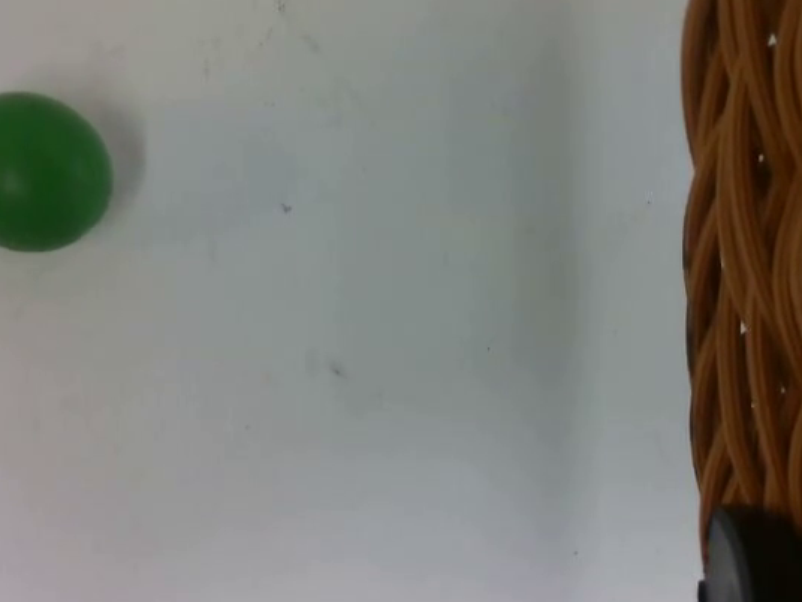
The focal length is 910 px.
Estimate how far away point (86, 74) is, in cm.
28.9
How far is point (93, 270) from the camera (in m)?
0.286
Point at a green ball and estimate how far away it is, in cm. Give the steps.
Pixel: (36, 163)
Endpoints: (36, 95), (36, 250)
Size in pixels = 250 - 95 = 155 px
Physical size: about 4.2 cm
Distance = focal length * physical size / size in pixels = 910 * 4.2 / 155 = 24.7 cm
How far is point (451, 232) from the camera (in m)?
0.347
